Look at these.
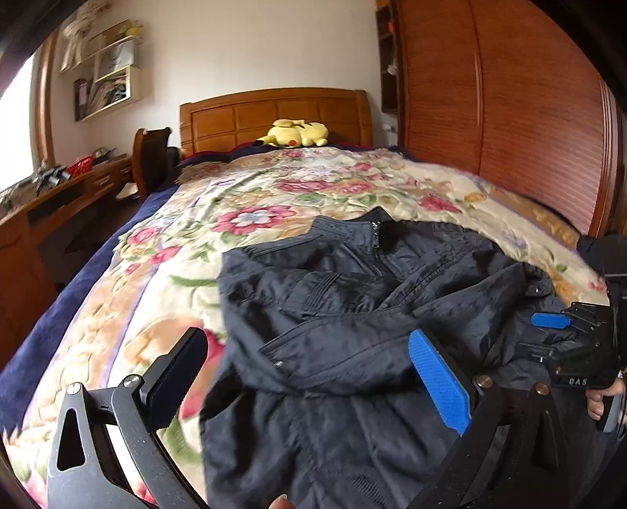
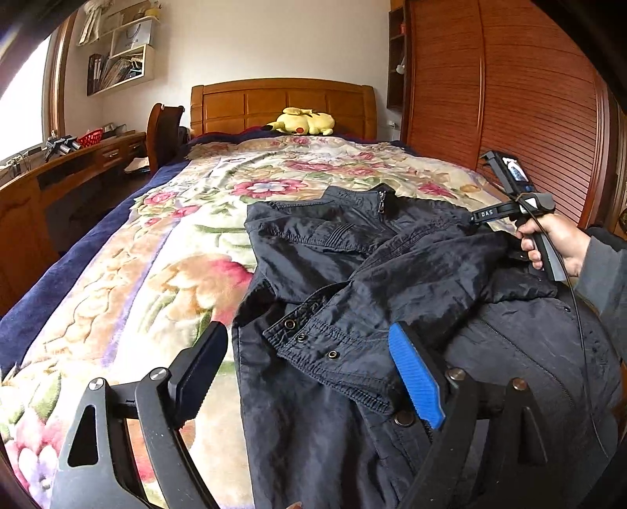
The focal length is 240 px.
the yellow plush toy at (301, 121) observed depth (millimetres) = 1374
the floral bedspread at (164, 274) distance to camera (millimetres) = 293
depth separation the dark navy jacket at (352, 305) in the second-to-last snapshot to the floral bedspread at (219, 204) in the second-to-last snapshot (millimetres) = 436
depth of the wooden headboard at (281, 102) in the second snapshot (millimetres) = 1455
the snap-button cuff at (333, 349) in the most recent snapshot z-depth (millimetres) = 196
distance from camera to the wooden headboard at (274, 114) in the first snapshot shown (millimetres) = 1444
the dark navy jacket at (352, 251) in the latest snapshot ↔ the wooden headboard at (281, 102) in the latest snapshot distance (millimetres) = 1632
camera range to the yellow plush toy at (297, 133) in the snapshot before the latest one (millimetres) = 1356
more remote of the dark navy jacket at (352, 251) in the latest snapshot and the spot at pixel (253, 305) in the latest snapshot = dark navy jacket at (352, 251) in the latest snapshot
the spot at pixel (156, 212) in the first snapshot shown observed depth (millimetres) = 697
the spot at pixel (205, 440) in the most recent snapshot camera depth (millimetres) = 123
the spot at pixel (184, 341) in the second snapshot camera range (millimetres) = 207
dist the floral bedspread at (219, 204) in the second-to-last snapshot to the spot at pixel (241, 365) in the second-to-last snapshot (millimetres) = 605
